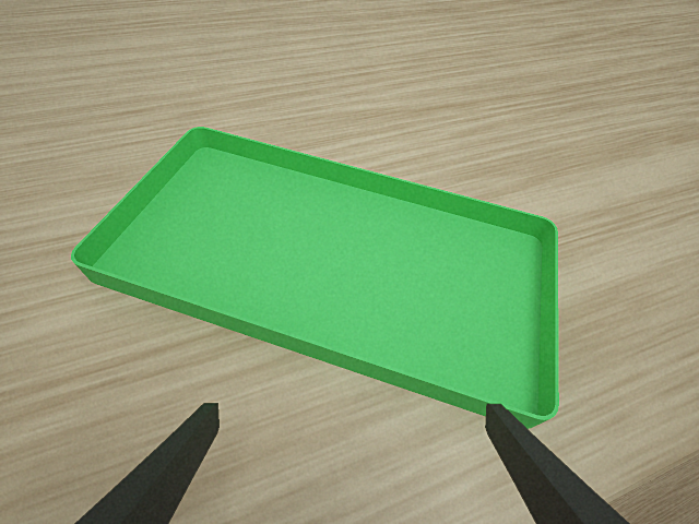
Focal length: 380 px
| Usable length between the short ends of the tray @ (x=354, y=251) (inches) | 9.4 |
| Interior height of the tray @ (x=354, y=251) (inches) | 0.6 |
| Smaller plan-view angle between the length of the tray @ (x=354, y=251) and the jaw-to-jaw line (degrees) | 18 |
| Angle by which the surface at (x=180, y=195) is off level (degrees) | 0 |
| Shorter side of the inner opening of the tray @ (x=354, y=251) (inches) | 4.6 |
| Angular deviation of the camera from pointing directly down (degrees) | 36 |
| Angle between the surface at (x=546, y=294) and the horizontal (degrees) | 89 |
